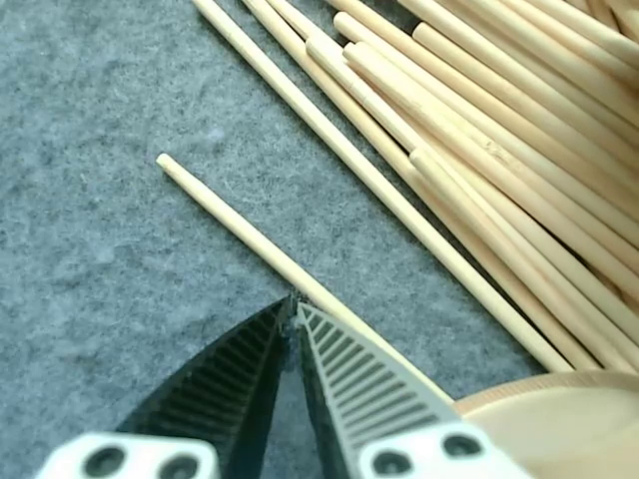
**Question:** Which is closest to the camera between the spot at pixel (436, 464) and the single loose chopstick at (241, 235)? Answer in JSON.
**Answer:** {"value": "spot at pixel (436, 464)"}

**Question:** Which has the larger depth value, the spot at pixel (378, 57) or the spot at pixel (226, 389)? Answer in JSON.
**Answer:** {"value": "spot at pixel (378, 57)"}

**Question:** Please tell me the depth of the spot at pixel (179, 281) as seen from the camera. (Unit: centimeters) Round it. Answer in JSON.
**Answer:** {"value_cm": 14}

